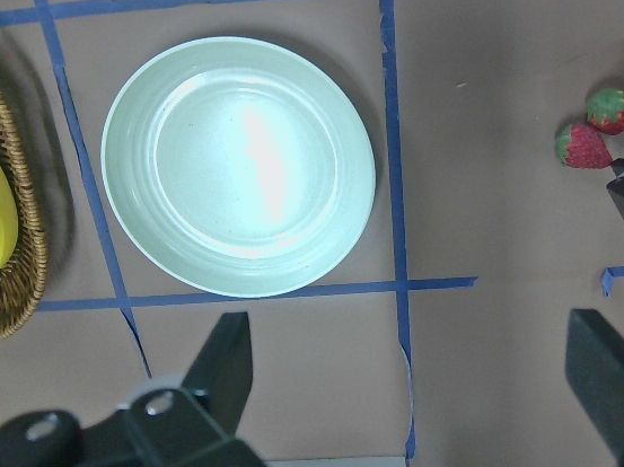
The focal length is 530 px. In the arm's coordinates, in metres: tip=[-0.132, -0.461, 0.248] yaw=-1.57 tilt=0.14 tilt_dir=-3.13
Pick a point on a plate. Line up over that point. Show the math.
Plate: at (237, 157)
Where the gripper would land: (391, 132)
Gap right in the picture ≈ -0.115 m
Gap up in the picture ≈ -0.016 m
Picture right, in the arm's axes = (cos(yaw), sin(yaw)) = (cos(-1.57), sin(-1.57)) = (0.001, -1.000)
Picture up, in the arm's axes = (-sin(yaw), cos(yaw)) = (1.000, 0.001)
Move = gap right × picture right + gap up × picture up = -0.115 × (0.001, -1.000) + (-0.016) × (1.000, 0.001) = (-0.016, 0.115) m
Target = tip + move = (-0.132, -0.461) + (-0.016, 0.115) = (-0.148, -0.346) m
Length of the move = √((-0.016)² + 0.115²) = 0.116 m
Already lined up (within 0.02 m)? 0.116 ≥ 0.02, so no
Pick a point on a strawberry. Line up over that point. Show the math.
Strawberry: at (611, 108)
Where the gripper would land: (391, 132)
Gap right in the picture ≈ 0.149 m
Gap up in the picture ≈ 0.021 m
Picture right, in the arm's axes = (cos(yaw), sin(yaw)) = (cos(-1.57), sin(-1.57)) = (0.001, -1.000)
Picture up, in the arm's axes = (-sin(yaw), cos(yaw)) = (1.000, 0.001)
Move = gap right × picture right + gap up × picture up = 0.149 × (0.001, -1.000) + 0.021 × (1.000, 0.001) = (0.021, -0.149) m
Target = tip + move = (-0.132, -0.461) + (0.021, -0.149) = (-0.111, -0.610) m
Length of the move = √(0.021² + (-0.149)²) = 0.150 m
Already lined up (within 0.02 m)? 0.150 ≥ 0.02, so no
